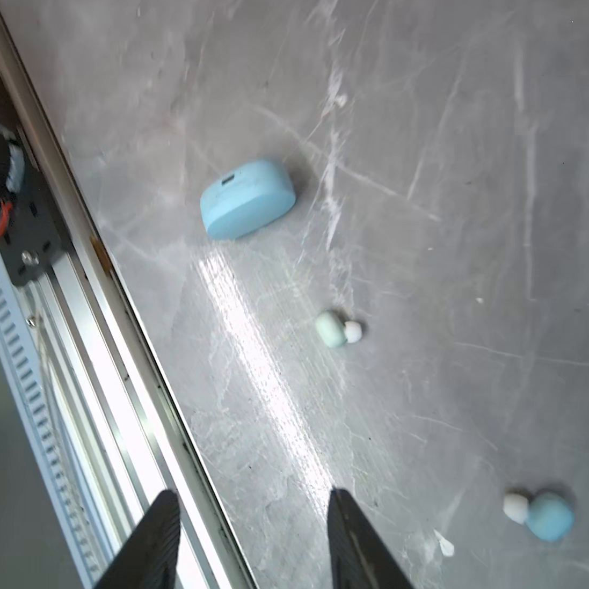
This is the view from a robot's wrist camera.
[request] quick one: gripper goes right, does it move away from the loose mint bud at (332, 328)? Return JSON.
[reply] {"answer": false}
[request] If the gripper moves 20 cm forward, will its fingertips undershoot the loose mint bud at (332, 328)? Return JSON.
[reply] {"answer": false}
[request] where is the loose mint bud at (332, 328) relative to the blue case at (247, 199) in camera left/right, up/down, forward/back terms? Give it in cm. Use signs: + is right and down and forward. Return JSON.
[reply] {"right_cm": 4.9, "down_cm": 6.8, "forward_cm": 0.8}
